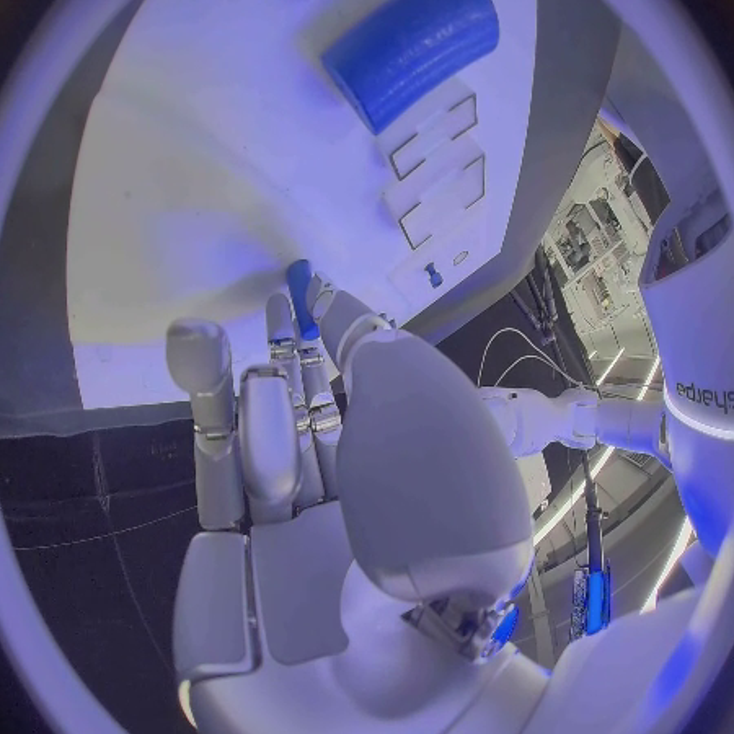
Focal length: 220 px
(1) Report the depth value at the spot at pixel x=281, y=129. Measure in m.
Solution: 0.068
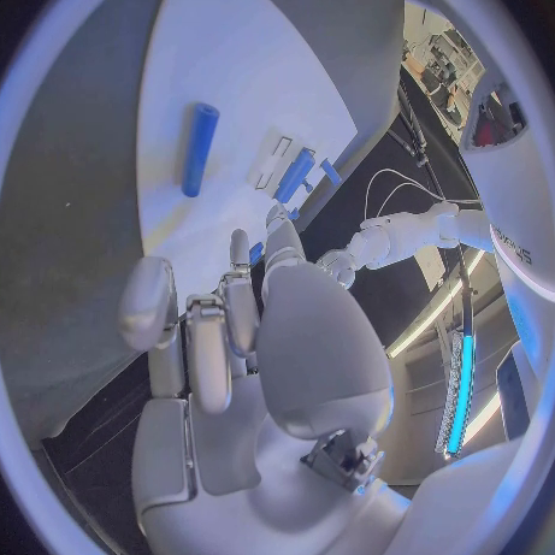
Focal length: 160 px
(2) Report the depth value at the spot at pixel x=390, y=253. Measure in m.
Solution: 0.370
